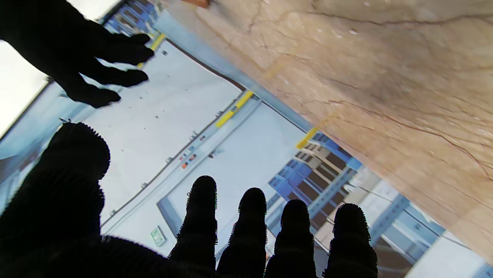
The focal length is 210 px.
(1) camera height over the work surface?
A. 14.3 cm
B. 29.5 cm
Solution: A. 14.3 cm
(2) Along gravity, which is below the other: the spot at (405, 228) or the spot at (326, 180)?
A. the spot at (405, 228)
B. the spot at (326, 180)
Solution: A. the spot at (405, 228)
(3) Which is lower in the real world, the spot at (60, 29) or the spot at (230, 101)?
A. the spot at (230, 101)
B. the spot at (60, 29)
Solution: A. the spot at (230, 101)
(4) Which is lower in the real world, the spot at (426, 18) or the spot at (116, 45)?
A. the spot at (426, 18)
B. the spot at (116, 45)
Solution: A. the spot at (426, 18)
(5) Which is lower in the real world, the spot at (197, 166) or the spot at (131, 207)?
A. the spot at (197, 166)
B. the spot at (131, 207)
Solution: A. the spot at (197, 166)
